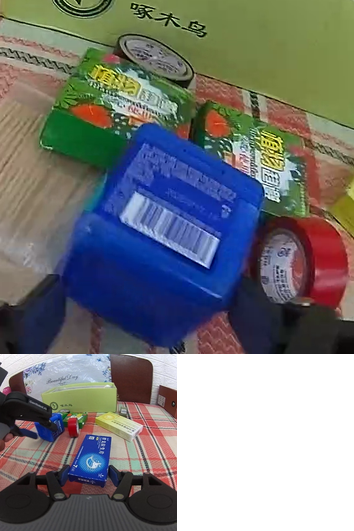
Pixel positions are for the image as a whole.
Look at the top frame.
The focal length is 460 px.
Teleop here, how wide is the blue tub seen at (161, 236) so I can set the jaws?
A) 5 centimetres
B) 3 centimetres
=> A
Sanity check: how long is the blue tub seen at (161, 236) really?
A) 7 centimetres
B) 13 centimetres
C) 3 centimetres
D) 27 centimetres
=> A
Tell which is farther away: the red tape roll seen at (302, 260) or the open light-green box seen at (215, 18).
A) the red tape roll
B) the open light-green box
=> B
